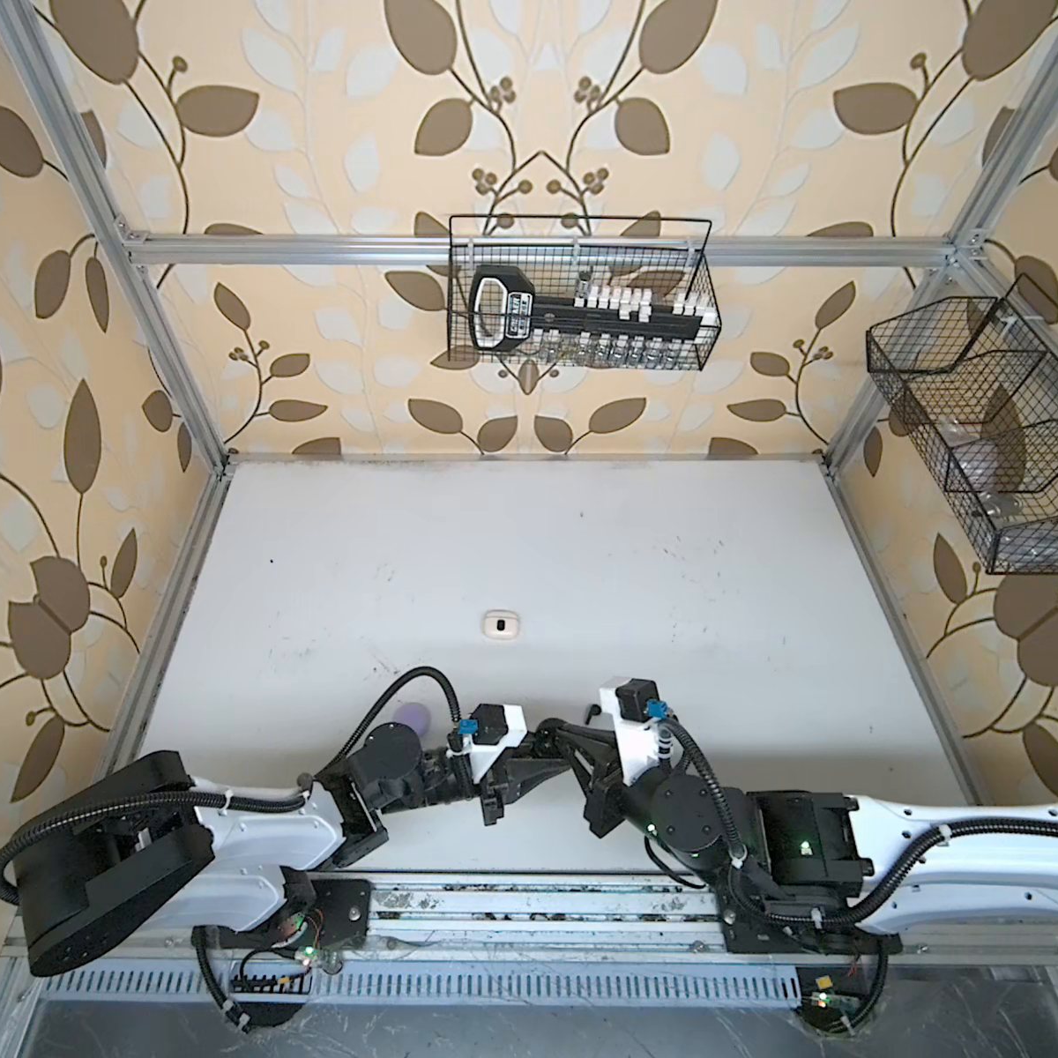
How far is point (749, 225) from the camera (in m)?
0.919
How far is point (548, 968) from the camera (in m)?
0.721
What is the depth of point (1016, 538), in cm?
64.5
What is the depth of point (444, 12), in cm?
73.6
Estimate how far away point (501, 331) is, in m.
0.878
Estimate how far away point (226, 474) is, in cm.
123.8
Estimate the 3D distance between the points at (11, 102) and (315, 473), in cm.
65.4
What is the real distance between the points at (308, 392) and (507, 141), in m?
0.535
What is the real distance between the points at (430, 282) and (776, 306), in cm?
53.9
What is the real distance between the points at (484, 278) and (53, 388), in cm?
56.7
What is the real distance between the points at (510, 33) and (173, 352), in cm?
69.2
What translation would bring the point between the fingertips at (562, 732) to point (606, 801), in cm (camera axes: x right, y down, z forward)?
2.7, 3.0, -10.3
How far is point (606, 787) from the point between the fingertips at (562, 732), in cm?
11.2
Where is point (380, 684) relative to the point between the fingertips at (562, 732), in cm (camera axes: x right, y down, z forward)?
-19.8, -4.3, 2.9
